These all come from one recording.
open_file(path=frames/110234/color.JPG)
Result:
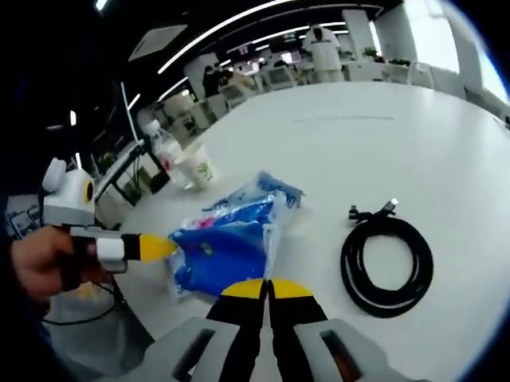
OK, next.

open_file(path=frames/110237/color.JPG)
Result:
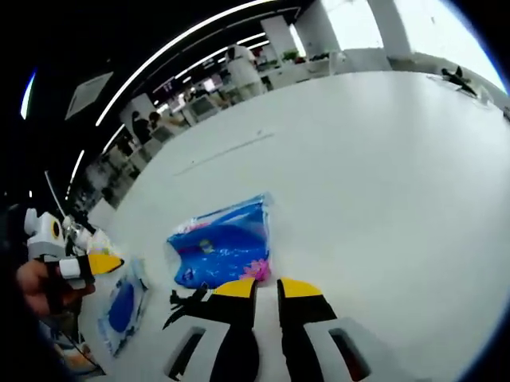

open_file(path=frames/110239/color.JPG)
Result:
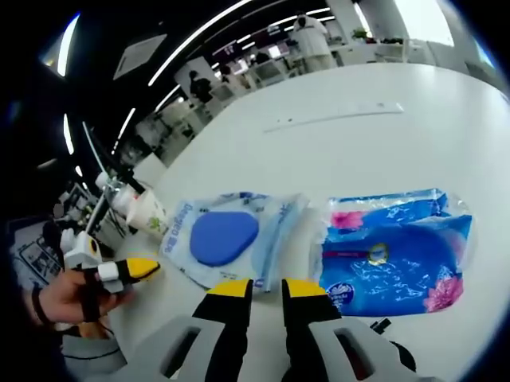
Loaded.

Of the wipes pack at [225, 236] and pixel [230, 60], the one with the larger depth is pixel [230, 60].
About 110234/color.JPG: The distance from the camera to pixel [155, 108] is 352 centimeters.
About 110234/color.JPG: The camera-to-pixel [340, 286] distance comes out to 13 centimeters.
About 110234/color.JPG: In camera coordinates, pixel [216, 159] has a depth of 43 centimeters.
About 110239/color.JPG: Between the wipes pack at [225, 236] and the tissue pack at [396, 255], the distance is 17 centimeters.
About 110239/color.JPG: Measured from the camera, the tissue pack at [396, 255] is 9 centimeters away.
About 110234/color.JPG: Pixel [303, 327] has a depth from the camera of 5 centimeters.
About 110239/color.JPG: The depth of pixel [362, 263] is 11 centimeters.
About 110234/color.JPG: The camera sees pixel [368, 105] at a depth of 39 centimeters.
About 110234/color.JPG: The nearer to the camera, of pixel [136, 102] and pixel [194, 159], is pixel [194, 159].
